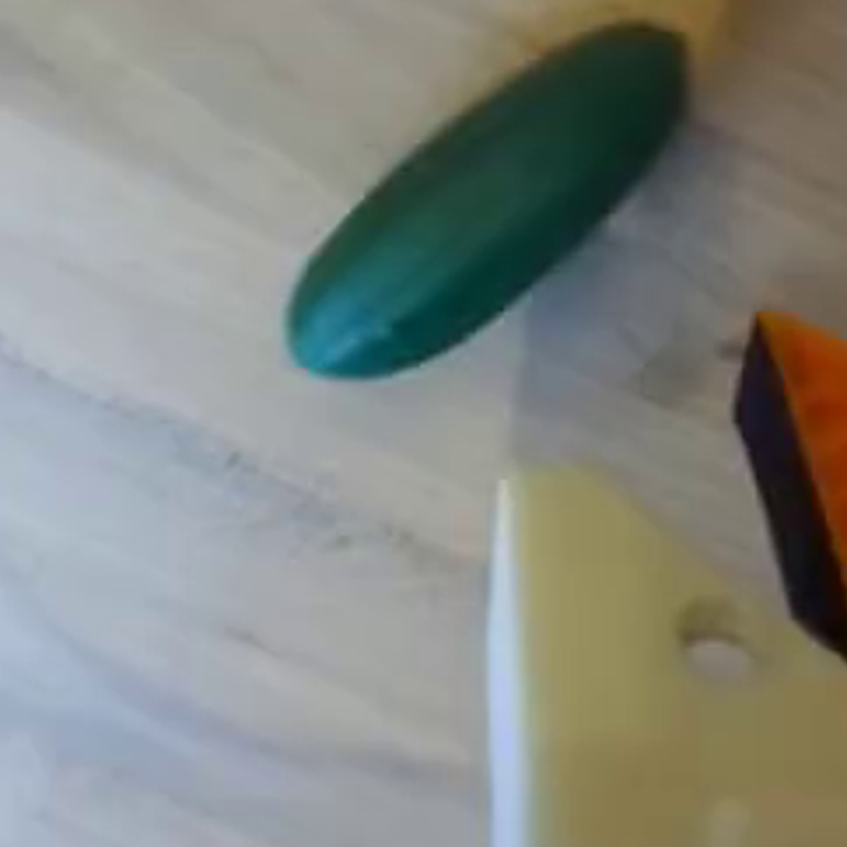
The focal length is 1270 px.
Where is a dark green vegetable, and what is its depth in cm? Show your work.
Pixel: (523, 176)
Edges: (302, 367), (681, 39)
Size in pixels = √((681 − 302)² + (367 − 39)²) = 501 px
Real size ≈ 9.3 cm
Depth = focal length × real size / size in pixels = 1270 × 9.3 / 501 = 23.6 cm
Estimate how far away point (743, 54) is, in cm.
25.0
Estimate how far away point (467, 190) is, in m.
0.23
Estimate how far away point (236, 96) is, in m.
0.27
